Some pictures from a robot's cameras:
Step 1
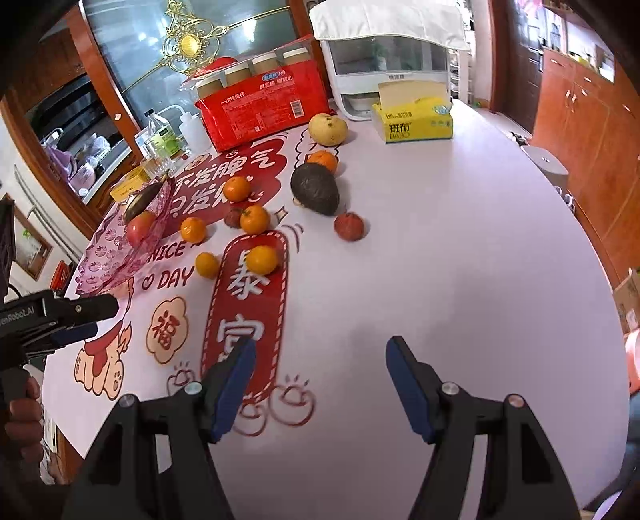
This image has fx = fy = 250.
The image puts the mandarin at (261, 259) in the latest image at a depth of 25.0 centimeters.
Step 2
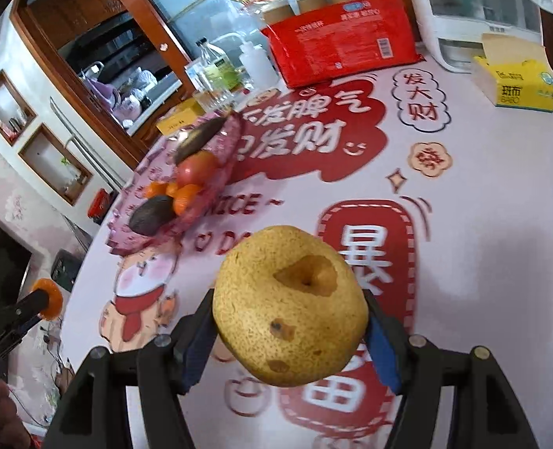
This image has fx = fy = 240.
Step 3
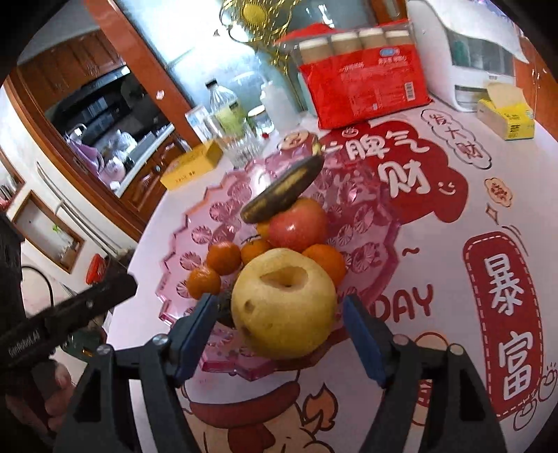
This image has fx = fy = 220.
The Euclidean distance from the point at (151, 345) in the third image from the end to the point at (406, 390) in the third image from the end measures 30.7 centimeters.
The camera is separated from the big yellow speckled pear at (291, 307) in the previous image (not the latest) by 7.8 centimeters.
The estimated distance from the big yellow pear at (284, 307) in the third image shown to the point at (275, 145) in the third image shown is 42.2 centimeters.
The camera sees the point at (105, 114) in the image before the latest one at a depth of 99.6 centimeters.
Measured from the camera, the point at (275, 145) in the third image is 44.7 centimeters away.
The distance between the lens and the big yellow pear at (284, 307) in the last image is 10.6 centimeters.
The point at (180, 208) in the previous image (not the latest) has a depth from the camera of 27.1 centimeters.
